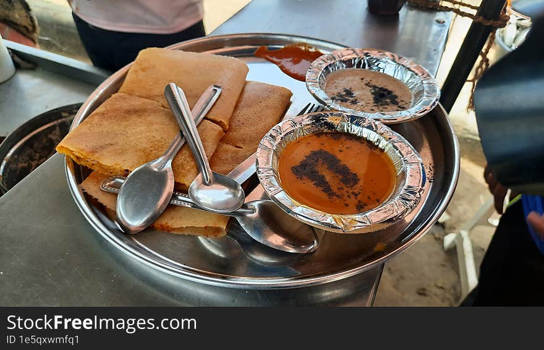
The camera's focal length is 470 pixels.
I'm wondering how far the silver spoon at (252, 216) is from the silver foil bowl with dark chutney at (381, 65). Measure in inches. 9.2
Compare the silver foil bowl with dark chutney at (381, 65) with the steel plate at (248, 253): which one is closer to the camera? steel plate
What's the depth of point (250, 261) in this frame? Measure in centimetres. 33.3
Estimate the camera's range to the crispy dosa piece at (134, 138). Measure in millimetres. 376
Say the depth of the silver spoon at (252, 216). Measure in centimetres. 33.9
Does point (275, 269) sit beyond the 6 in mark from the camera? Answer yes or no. yes
